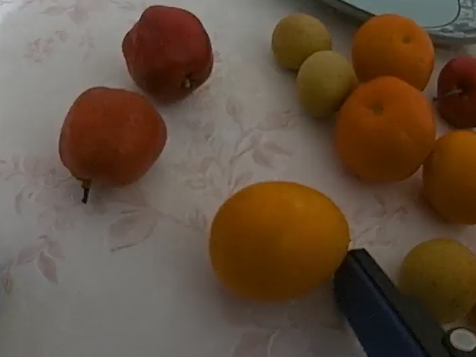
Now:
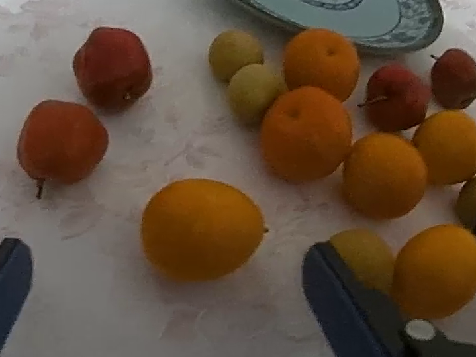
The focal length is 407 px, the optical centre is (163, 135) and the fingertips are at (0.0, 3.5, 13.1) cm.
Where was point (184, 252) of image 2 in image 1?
[261, 266]
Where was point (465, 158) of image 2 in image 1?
out of view
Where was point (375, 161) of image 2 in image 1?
[460, 160]
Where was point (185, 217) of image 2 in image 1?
[268, 226]
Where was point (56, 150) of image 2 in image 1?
[105, 145]
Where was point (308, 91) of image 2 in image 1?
[389, 81]
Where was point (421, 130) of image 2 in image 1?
out of view
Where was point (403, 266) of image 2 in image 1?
out of view
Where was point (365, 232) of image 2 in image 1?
[450, 241]
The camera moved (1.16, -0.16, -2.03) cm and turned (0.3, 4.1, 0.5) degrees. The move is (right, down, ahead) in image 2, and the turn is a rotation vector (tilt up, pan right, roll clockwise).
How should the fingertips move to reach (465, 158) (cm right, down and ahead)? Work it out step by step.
In image 1: out of view, so can't triangulate
Depth: about 13.7 cm
Right of the camera: about 12.8 cm
Down from the camera: about 1.0 cm
Offset = (right, down, depth) - fingertips = (12.8, 1.0, 13.7) - (0.0, 3.5, 13.1) = (12.8, -2.5, 0.6) cm
Between the fingers? no
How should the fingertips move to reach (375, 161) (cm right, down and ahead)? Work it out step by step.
In image 1: (460, 160)
Lens distortion: too large to triangulate
Depth: about 13.1 cm
Right of the camera: about 7.5 cm
Down from the camera: about 0.9 cm
Offset = (right, down, depth) - fingertips = (7.5, 0.9, 13.1) - (0.0, 3.5, 13.1) = (7.5, -2.6, 0.0) cm
Between the fingers? no
